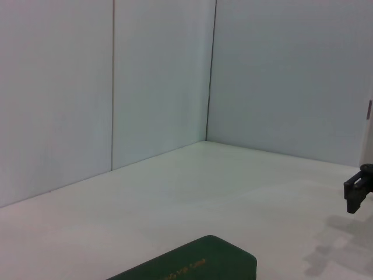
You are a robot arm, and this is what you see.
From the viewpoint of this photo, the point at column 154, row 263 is 0.347m away.
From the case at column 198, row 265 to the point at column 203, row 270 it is 0.010m.
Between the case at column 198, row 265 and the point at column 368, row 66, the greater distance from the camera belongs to the point at column 368, row 66.
